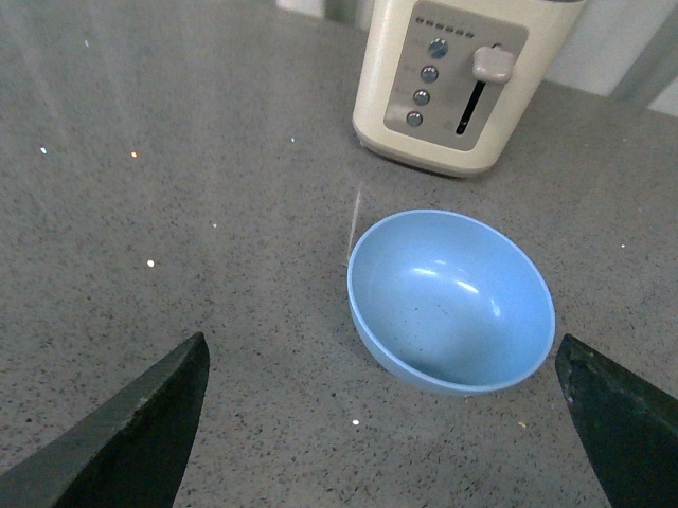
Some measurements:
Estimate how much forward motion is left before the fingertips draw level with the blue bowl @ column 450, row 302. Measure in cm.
Around 18.6 centimeters.

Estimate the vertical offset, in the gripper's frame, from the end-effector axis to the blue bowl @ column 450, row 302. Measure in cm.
Down 12.0 centimeters.

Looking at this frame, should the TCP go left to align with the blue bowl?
No.

